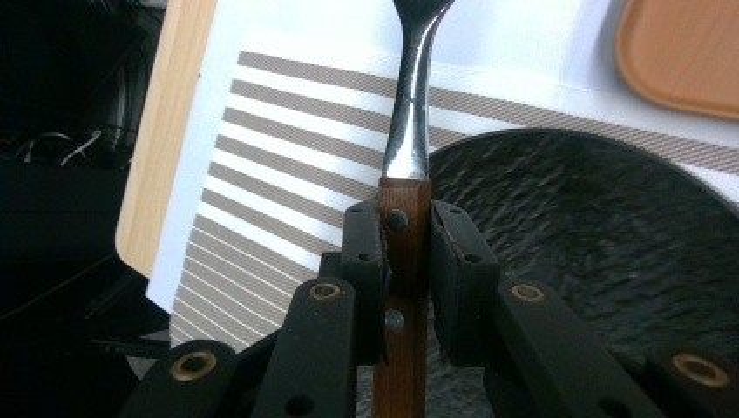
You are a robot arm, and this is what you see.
Input: does the surface at (152, 119) exceed 680mm in distance from the camera
a: No b: Yes
Output: a
Input: Is the distance from the camera to the surface at (42, 337) smaller than the distance from the camera to the surface at (527, 49)?
a: No b: Yes
Output: a
Input: I'd like to know the distance between the surface at (563, 397) and the surface at (532, 94).
a: 186mm b: 53mm c: 99mm d: 348mm
Output: a
Input: Quick one: depth of the surface at (532, 94)?
a: 98mm b: 201mm c: 409mm
Output: b
Input: Measure the straight-line distance from the surface at (152, 119) to the surface at (72, 338).
a: 438mm b: 207mm c: 924mm
Output: c
Input: i need the depth for the surface at (72, 338)
a: 971mm b: 491mm c: 248mm
Output: a
Input: The surface at (563, 397) — depth?
a: 48mm b: 100mm c: 211mm
Output: a
